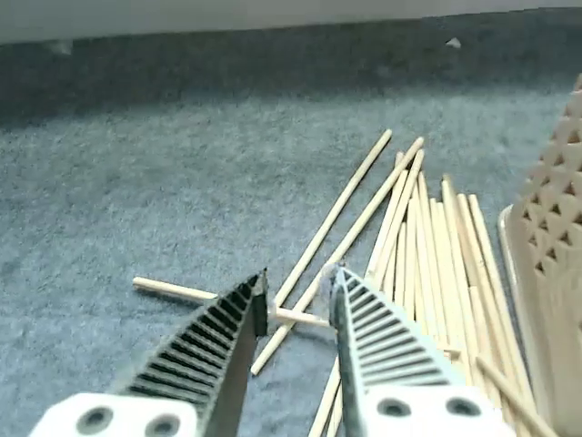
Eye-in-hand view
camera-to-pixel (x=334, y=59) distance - 36 centimeters
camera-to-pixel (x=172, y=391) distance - 8 centimeters
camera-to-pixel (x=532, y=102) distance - 31 centimeters
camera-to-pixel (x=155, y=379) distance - 9 centimeters
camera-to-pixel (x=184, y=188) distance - 30 centimeters
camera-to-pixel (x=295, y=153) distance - 31 centimeters
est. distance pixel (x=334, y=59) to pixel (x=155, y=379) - 33 centimeters
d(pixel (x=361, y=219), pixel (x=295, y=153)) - 8 centimeters
